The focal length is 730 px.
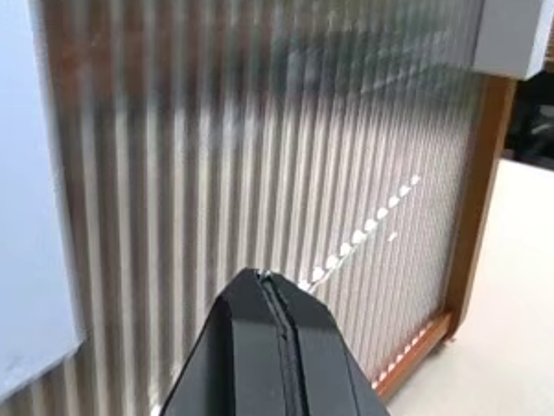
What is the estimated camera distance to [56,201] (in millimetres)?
90

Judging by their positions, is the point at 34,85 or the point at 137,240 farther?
the point at 137,240

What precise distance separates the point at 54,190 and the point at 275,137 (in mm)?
86

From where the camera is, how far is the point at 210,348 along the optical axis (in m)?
0.083

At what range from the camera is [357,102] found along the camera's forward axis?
0.200m

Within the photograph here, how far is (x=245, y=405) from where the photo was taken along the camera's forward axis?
0.241 feet

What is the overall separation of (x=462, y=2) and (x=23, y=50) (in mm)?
196

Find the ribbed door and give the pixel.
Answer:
[267, 35]

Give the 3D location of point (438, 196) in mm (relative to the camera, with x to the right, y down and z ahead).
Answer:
(61, -4, 284)

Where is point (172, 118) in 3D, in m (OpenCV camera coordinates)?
(-0.020, -0.017, 0.137)

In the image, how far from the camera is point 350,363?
8.2cm

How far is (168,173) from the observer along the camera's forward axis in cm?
13.9

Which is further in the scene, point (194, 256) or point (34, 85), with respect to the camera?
point (194, 256)

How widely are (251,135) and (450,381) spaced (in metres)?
0.199

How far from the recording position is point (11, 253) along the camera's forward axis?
0.087 meters

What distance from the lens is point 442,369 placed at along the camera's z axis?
326 mm

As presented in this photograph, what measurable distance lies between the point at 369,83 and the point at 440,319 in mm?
163

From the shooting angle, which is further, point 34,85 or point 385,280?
point 385,280
